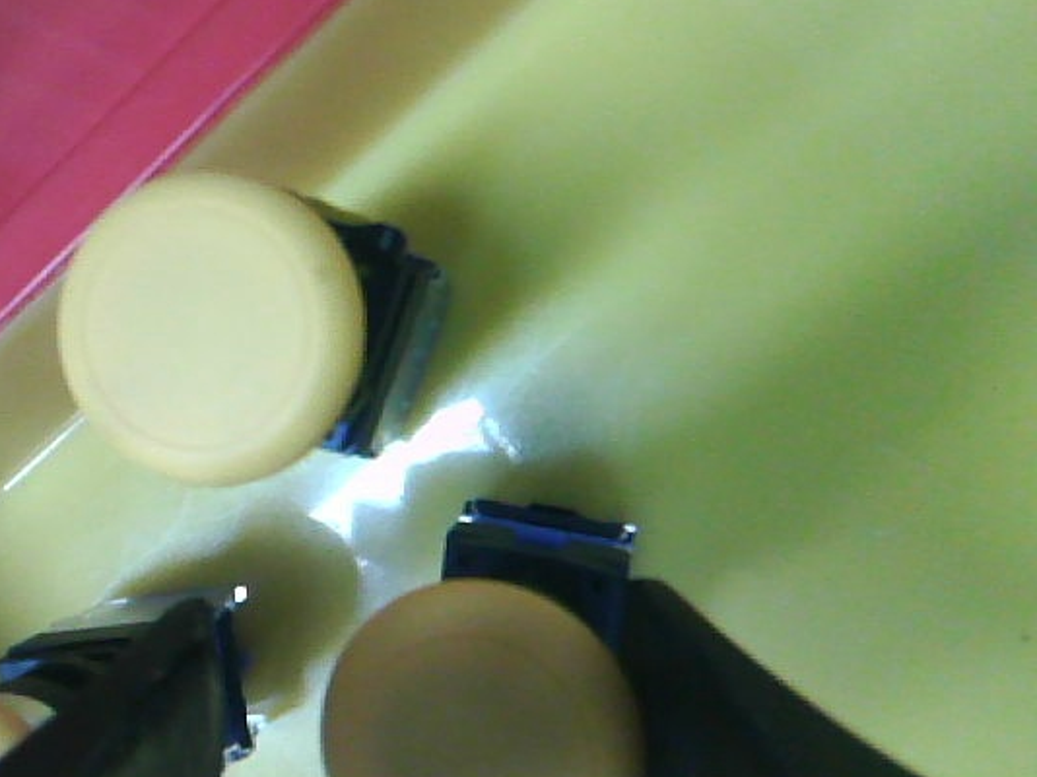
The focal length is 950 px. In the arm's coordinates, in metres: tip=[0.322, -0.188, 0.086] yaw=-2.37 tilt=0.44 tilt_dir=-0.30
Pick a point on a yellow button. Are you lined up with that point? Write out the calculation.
Yellow button: at (210, 313)
Spot straight below the gripper: (434, 665)
Gap right in the image ≈ -0.025 m
Gap up in the image ≈ 0.044 m
Image right, in the arm's axes = (cos(yaw), sin(yaw)) = (cos(-2.37), sin(-2.37)) = (-0.717, -0.697)
Image up, in the arm's axes = (-sin(yaw), cos(yaw)) = (0.697, -0.717)
Move = gap right × image right + gap up × image up = -0.025 × (-0.717, -0.697) + 0.044 × (0.697, -0.717) = (0.049, -0.014) m
Target = tip + move = (0.322, -0.188) + (0.049, -0.014) = (0.371, -0.202) m
Distance to move = √(0.049² + (-0.014)²) = 0.051 m
Lined up (within 0.02 m)? 0.051 ≥ 0.02, so no
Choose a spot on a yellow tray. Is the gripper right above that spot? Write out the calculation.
Yellow tray: at (723, 197)
Spot straight below the gripper: (434, 665)
Gap right in the image ≈ 0.041 m
Gap up in the image ≈ 0.069 m
Image right, in the arm's axes = (cos(yaw), sin(yaw)) = (cos(-2.37), sin(-2.37)) = (-0.717, -0.697)
Image up, in the arm's axes = (-sin(yaw), cos(yaw)) = (0.697, -0.717)
Move = gap right × image right + gap up × image up = 0.041 × (-0.717, -0.697) + 0.069 × (0.697, -0.717) = (0.019, -0.078) m
Target = tip + move = (0.322, -0.188) + (0.019, -0.078) = (0.341, -0.266) m
Distance to move = √(0.019² + (-0.078)²) = 0.080 m
Lined up (within 0.02 m)? 0.080 ≥ 0.02, so no
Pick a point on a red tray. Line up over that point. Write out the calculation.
Red tray: at (2, 94)
Spot straight below the gripper: (434, 665)
Gap right in the image ≈ -0.105 m
Gap up in the image ≈ 0.102 m
Image right, in the arm's axes = (cos(yaw), sin(yaw)) = (cos(-2.37), sin(-2.37)) = (-0.717, -0.697)
Image up, in the arm's axes = (-sin(yaw), cos(yaw)) = (0.697, -0.717)
Move = gap right × image right + gap up × image up = -0.105 × (-0.717, -0.697) + 0.102 × (0.697, -0.717) = (0.146, 0.000) m
Target = tip + move = (0.322, -0.188) + (0.146, 0.000) = (0.468, -0.188) m
Distance to move = √(0.146² + 0.000²) = 0.146 m
Lined up already (within 0.02 m)? 0.146 ≥ 0.02, so no
